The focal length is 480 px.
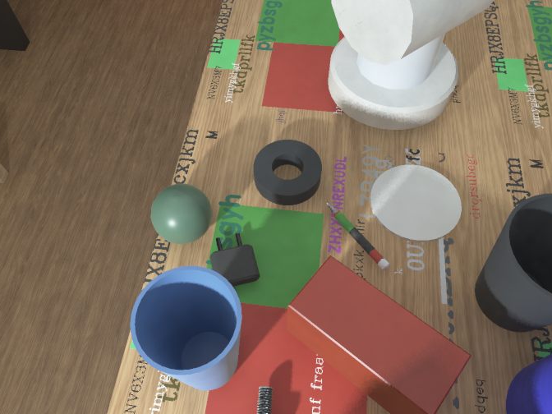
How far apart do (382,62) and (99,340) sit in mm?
1116

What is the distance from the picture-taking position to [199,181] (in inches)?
19.64

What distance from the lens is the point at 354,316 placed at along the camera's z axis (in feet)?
1.18

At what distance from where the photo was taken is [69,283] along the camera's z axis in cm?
136.0

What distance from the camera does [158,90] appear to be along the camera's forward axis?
68.63 inches

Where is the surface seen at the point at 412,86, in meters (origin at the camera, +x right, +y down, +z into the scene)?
(0.145, -0.128, 0.516)

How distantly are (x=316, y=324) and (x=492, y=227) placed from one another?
222 mm

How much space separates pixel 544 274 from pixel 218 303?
28.6cm

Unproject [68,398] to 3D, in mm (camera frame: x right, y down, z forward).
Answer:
(-527, 487, 1201)

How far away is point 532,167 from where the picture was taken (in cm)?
50.5

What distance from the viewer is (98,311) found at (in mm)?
1317

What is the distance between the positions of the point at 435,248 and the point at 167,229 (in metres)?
0.25

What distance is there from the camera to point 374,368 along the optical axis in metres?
0.34

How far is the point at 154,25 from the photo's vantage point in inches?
75.95

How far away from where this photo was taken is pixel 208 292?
1.147 ft

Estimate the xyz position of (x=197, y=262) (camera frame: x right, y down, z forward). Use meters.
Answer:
(-0.074, 0.052, 0.452)

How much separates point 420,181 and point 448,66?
140 mm
